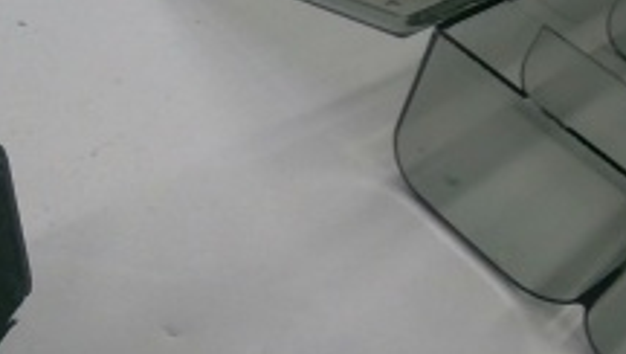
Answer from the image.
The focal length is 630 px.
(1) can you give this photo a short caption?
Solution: clear plastic container on a pale surface
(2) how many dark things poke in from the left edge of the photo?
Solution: there's just one.
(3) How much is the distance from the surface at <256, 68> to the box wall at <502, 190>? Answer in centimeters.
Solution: 7.8 cm
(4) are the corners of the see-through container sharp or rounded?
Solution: they're rounded.
